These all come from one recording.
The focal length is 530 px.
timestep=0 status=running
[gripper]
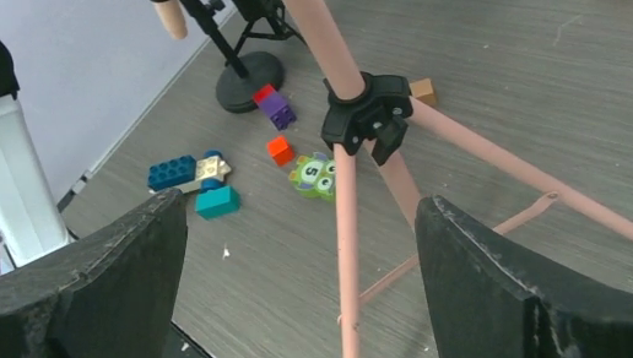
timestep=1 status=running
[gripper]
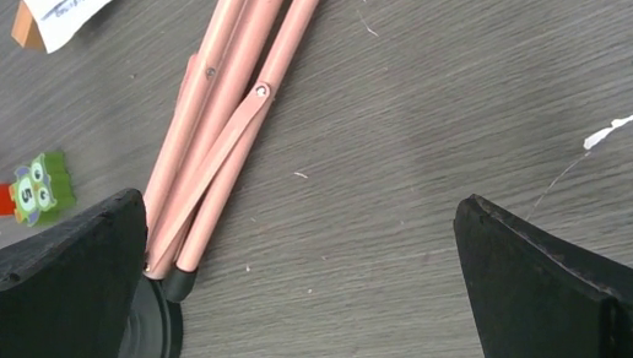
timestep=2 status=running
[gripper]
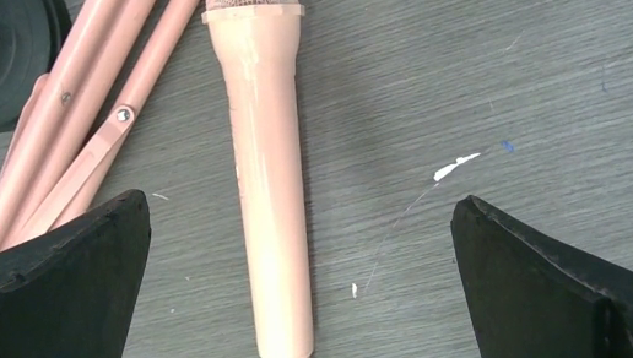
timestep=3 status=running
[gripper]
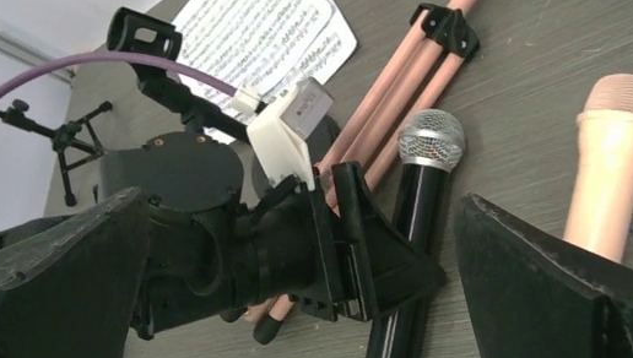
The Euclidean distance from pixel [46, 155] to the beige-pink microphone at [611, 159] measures 39.3 inches.
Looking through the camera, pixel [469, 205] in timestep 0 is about 22.3 inches away.
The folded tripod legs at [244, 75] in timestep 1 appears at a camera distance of 11.9 inches.
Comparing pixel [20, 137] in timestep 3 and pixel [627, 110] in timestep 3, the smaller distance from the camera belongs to pixel [627, 110] in timestep 3.
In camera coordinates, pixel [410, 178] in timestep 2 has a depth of 11.3 inches.
